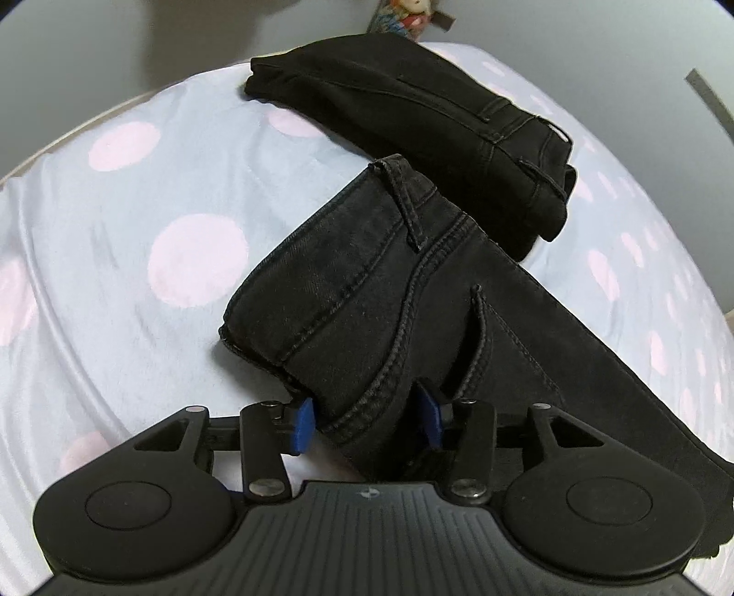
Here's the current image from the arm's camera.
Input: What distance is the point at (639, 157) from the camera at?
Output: 43.0 inches
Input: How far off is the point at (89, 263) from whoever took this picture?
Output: 6.8 inches
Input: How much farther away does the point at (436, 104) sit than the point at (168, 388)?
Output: 3.9 inches
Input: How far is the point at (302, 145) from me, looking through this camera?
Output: 11.0 inches
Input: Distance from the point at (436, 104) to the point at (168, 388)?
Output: 12.0 inches
